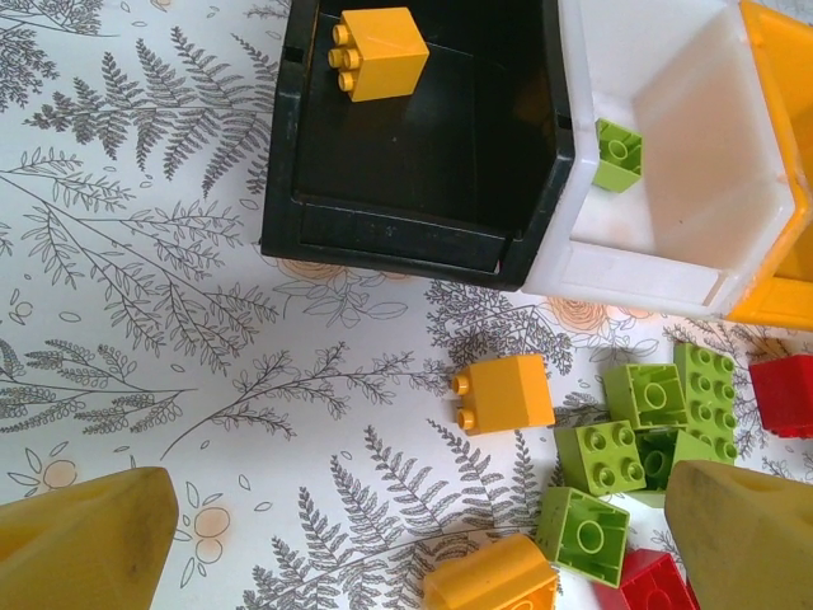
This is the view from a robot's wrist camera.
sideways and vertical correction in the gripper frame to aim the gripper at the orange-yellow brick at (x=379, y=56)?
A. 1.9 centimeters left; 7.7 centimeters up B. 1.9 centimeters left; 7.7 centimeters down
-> A. 1.9 centimeters left; 7.7 centimeters up
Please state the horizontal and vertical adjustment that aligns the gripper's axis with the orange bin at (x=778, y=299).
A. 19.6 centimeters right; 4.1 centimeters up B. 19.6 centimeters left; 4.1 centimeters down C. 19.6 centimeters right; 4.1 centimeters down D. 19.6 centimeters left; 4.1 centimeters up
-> C. 19.6 centimeters right; 4.1 centimeters down
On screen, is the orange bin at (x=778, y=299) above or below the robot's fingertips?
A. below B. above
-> B. above
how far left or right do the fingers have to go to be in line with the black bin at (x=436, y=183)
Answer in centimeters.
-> 1.1 centimeters right
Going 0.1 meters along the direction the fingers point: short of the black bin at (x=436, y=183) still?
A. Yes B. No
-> A. Yes
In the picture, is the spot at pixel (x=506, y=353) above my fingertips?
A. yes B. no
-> A. yes
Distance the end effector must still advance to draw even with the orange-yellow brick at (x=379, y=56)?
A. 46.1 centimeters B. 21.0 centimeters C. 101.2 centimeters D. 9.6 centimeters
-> B. 21.0 centimeters
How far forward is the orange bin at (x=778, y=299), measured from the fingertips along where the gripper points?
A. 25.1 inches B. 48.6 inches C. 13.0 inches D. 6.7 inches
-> D. 6.7 inches
